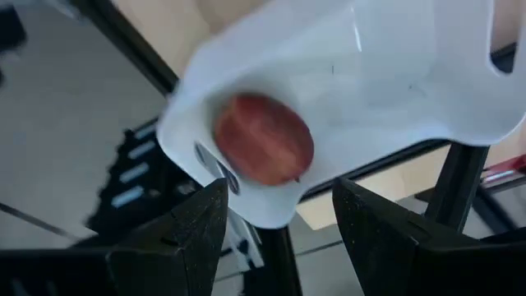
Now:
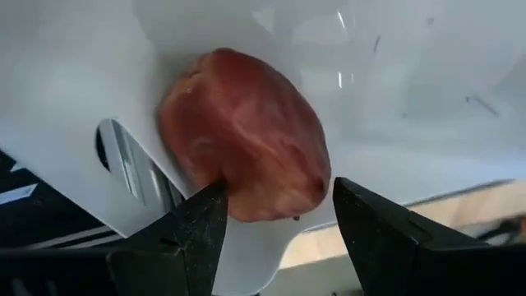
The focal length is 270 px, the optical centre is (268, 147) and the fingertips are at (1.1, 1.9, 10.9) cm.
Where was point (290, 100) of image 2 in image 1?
[280, 114]
